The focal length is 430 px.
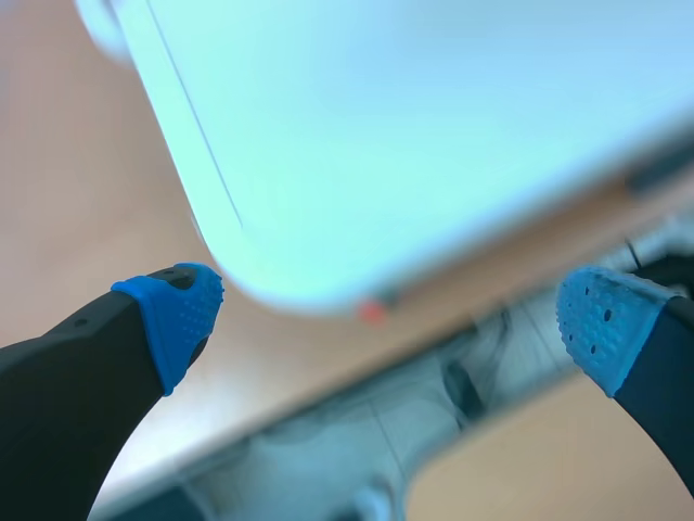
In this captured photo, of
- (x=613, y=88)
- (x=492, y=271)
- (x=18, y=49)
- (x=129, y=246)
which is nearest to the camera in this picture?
(x=613, y=88)

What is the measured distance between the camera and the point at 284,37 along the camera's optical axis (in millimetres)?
198

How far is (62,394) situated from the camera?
2.65 inches

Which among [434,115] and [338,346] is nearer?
[434,115]

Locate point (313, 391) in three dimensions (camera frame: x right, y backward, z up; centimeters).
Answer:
(-3.6, -41.6, -11.9)

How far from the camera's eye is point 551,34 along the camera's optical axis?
0.541 ft

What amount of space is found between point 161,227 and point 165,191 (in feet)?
0.134

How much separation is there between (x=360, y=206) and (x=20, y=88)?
2.017 ft

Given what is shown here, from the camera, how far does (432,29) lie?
179 mm

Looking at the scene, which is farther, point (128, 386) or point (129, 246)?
point (129, 246)

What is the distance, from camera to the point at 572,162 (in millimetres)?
157

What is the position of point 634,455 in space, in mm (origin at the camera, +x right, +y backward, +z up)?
(215, -319, -141)

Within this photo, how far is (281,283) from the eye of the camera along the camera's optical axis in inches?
7.48

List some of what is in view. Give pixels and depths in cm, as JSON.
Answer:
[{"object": "worktop", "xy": [273, 350], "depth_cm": 43.2}]

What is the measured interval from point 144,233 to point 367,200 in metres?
0.380

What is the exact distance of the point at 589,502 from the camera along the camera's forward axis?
323 mm

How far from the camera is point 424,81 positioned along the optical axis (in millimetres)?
177
